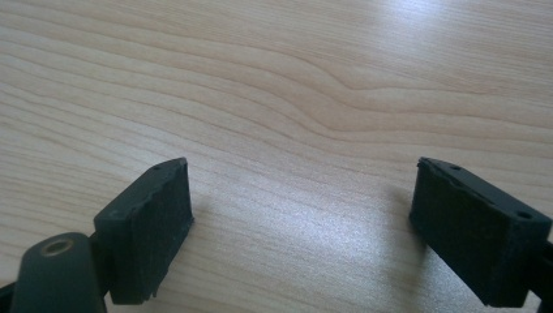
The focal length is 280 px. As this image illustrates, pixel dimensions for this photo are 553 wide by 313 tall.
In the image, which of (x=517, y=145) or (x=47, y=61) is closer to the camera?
(x=517, y=145)

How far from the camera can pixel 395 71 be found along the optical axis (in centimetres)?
13.4

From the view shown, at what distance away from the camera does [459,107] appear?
0.124 m

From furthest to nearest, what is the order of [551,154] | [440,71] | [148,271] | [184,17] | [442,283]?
[184,17], [440,71], [551,154], [442,283], [148,271]

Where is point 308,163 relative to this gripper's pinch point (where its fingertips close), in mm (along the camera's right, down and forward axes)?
(4, -4, 0)

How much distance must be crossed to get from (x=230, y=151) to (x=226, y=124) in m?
0.014

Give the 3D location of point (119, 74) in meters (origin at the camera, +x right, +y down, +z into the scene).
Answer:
(-0.077, -0.040, 0.138)

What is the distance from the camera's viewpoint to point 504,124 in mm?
119

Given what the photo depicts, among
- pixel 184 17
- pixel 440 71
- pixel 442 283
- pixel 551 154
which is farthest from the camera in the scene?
pixel 184 17

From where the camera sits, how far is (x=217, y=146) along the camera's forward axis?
117 mm

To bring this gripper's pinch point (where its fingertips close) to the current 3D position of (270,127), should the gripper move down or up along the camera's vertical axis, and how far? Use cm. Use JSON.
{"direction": "up", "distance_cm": 1.9}

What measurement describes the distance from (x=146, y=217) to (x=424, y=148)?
104 millimetres

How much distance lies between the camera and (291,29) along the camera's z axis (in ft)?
0.493

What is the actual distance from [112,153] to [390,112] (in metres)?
0.119

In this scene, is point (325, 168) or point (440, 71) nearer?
point (325, 168)

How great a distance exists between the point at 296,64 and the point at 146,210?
101mm

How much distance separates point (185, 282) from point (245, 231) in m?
0.025

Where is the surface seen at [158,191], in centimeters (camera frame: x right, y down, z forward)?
(-2.9, 0.9, 6.9)

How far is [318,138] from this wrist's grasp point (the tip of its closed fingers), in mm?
17

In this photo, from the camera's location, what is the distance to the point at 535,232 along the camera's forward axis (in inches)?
2.25

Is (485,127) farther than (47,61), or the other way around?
(47,61)

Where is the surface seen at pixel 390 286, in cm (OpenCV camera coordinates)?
(3.7, 4.2, 9.1)

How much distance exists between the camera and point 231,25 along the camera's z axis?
153mm

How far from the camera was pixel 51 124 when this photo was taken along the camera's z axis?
0.125 metres

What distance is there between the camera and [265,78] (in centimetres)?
13.4

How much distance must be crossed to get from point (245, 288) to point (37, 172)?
0.097 metres

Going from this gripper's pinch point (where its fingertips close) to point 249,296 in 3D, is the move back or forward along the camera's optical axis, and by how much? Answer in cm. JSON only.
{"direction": "back", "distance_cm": 2.2}
